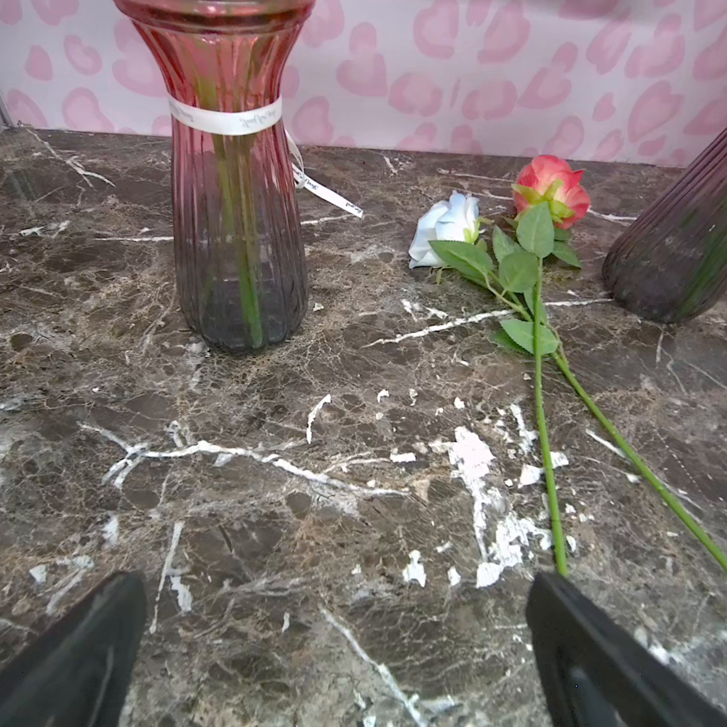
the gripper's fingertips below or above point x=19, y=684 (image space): above
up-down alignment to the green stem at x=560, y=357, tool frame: down 71mm
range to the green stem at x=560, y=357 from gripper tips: 337mm
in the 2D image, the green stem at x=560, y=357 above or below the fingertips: above
